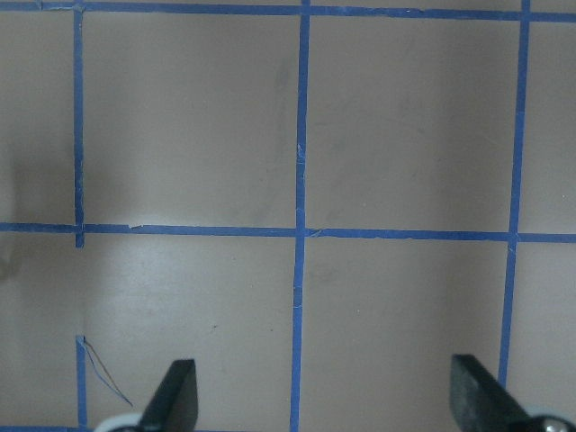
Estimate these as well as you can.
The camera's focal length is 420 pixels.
How far off is the spot at pixel (x=255, y=125) from whoever took this picture in m? Return JSON. Answer: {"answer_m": 0.459}
Depth estimate for the spot at pixel (x=230, y=386), please. Measure in m. Return JSON. Answer: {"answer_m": 0.484}
How far from the spot at pixel (x=175, y=134) is the spot at pixel (x=427, y=343) in m? Return JSON. Answer: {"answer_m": 0.369}
From this vantage point, how far off is the spot at pixel (x=159, y=93) in m? Return JSON. Answer: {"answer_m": 0.455}
